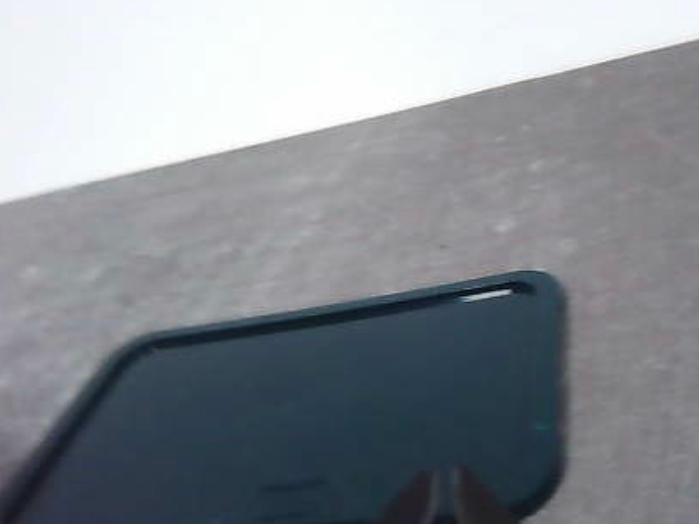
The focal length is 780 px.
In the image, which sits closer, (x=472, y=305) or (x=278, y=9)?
(x=472, y=305)

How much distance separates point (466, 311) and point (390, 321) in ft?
0.133

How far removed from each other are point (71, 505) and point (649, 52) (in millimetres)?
566

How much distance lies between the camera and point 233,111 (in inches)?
31.08

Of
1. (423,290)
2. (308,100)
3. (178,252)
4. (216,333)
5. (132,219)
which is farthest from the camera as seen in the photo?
(308,100)

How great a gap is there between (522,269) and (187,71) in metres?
0.476

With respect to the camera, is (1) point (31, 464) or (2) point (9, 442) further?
(2) point (9, 442)

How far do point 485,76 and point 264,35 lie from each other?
206 millimetres

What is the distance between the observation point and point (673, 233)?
39.9cm

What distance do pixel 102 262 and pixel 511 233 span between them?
13.48 inches

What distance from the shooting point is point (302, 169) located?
686mm

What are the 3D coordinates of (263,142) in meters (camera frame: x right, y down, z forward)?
(-0.084, -0.118, 0.795)

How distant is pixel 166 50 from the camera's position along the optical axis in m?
0.775

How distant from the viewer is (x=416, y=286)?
439 millimetres

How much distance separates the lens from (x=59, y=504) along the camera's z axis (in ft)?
1.220

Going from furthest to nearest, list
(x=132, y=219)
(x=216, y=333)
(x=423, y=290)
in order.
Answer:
(x=132, y=219) → (x=216, y=333) → (x=423, y=290)

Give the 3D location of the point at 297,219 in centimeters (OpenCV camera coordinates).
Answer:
(-3.8, -3.1, 59.0)

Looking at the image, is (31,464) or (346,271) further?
(346,271)

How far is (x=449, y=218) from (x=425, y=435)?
213 mm

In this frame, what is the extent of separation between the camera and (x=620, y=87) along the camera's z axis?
613 mm

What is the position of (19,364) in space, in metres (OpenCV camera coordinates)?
(-0.209, 0.067, 0.528)

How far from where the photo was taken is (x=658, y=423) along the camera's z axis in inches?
11.34

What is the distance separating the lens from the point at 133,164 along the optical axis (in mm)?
850
